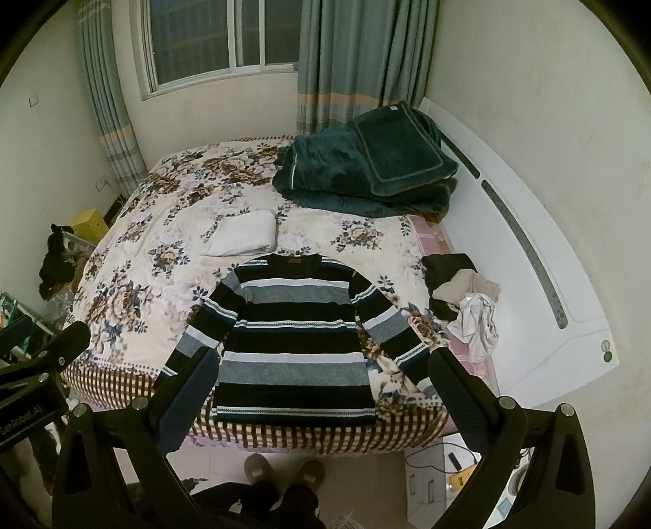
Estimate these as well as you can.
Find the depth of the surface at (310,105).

Roughly 1261 millimetres.

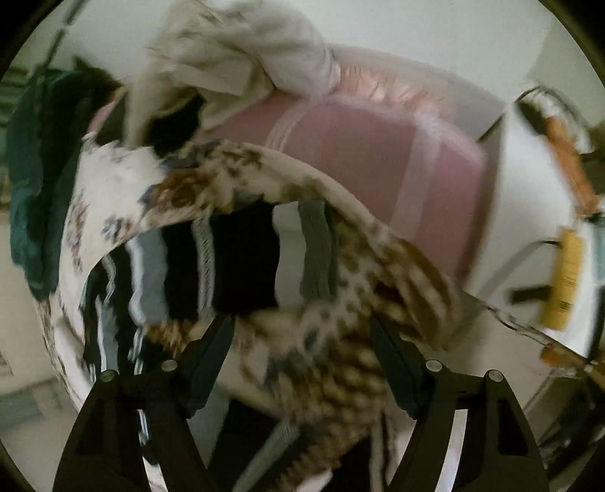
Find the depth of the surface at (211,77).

Roughly 157 millimetres.

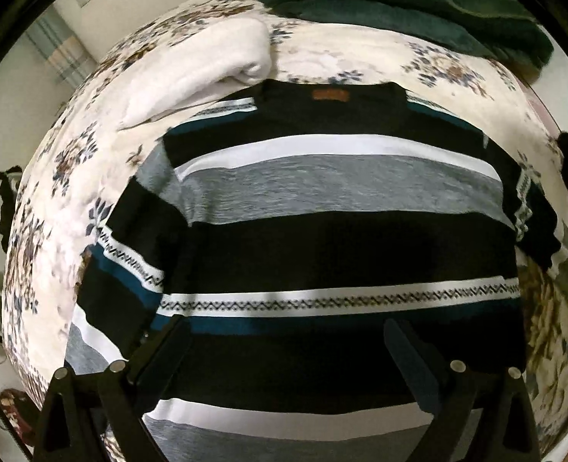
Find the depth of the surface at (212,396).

Roughly 166 millimetres.

